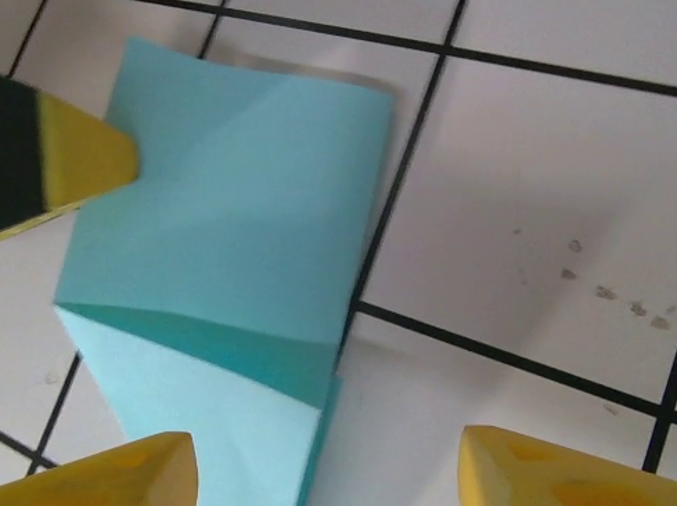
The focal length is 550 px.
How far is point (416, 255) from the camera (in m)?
0.19
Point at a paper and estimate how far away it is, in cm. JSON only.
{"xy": [209, 273], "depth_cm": 20.4}
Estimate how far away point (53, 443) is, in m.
0.21
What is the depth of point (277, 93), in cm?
21.3
